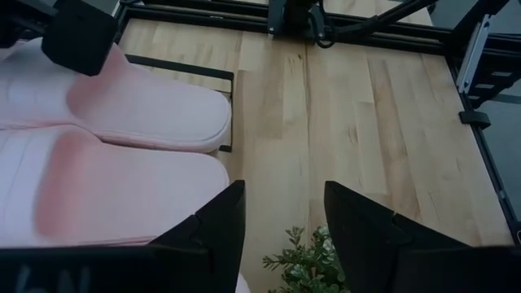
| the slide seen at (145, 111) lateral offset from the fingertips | left by 13 cm |
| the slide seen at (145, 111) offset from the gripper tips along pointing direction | 16 cm |
